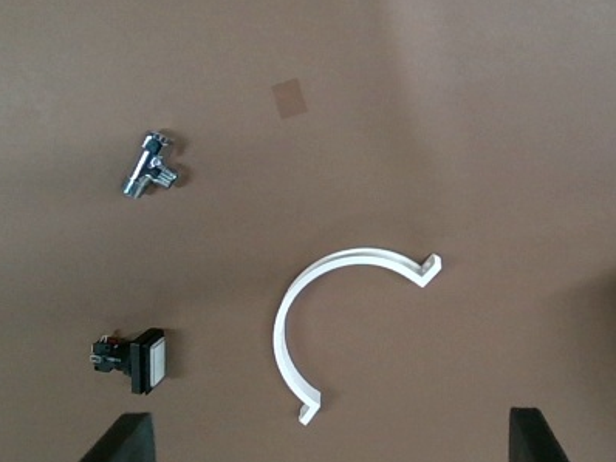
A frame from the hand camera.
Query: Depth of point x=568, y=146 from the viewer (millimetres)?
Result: roughly 503 millimeters
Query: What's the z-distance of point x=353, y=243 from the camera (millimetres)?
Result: roughly 541 millimeters
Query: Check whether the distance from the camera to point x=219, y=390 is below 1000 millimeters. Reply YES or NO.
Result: YES
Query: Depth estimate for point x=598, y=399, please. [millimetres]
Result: roughly 565 millimeters
